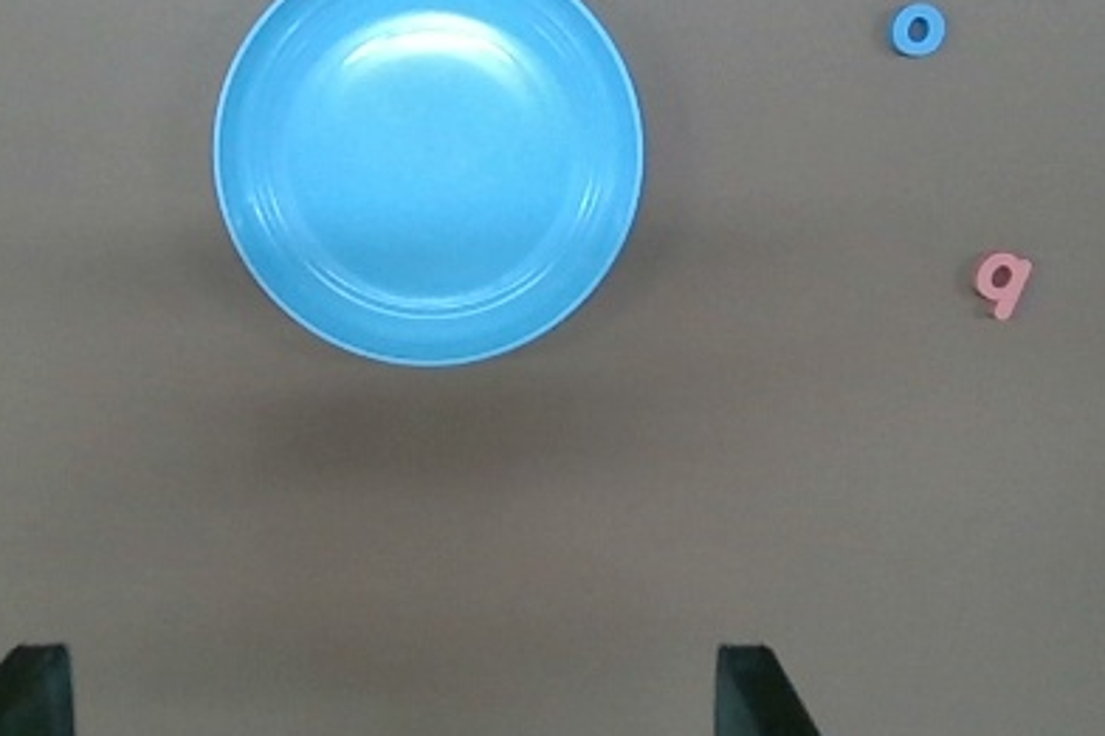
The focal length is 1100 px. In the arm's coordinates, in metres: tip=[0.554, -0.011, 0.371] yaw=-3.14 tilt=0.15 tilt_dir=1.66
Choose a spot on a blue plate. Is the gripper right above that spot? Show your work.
Blue plate: pixel (429, 145)
Where the gripper would land: (432, 203)
Gap right in the picture ≈ 0.000 m
Gap up in the picture ≈ 0.027 m
Picture right, in the arm's axes = (cos(yaw), sin(yaw)) = (cos(-3.14), sin(-3.14)) = (-1.000, -0.002)
Picture up, in the arm's axes = (-sin(yaw), cos(yaw)) = (0.002, -1.000)
Move = gap right × picture right + gap up × picture up = 0.000 × (-1.000, -0.002) + 0.027 × (0.002, -1.000) = (0.000, -0.027) m
Goal = tip + move = (0.554, -0.011) + (0.000, -0.027) = (0.554, -0.038) m
Length of the move = √(0.000² + (-0.027)²) = 0.027 m
Lined up (within 0.02 m)? 0.027 ≥ 0.02, so no
